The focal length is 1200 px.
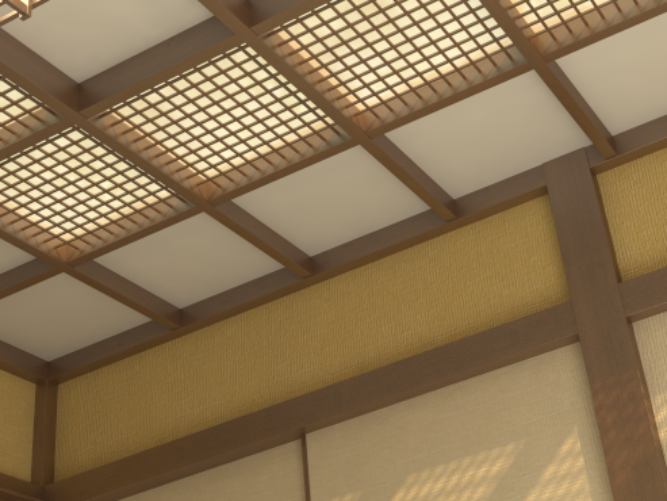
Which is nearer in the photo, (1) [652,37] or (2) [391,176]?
(1) [652,37]

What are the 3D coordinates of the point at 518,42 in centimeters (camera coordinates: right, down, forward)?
(63, -71, 403)

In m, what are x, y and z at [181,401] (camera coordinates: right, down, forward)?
(-0.68, 0.68, 5.49)

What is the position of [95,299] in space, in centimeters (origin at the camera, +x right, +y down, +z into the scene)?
(-106, 22, 549)

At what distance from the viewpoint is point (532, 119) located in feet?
15.0

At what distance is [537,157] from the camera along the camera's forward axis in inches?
189

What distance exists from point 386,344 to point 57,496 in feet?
5.66

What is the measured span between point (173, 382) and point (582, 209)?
2.07 metres

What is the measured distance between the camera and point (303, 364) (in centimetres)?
519

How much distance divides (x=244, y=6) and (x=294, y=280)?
5.57ft

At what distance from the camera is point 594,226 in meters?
4.58

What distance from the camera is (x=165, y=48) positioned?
4065mm

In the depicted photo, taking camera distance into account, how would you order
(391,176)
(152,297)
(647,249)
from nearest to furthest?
1. (647,249)
2. (391,176)
3. (152,297)

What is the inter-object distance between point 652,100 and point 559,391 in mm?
1171

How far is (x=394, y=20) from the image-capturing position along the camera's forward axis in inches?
156

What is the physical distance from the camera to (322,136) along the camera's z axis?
4495mm

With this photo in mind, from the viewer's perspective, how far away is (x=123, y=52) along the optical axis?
13.5 ft

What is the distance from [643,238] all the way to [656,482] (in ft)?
3.17

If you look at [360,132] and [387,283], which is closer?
[360,132]

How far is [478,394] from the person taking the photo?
467 cm

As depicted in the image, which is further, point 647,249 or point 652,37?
point 647,249

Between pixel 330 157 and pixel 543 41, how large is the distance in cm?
99

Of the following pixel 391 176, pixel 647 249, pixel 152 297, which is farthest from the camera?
pixel 152 297
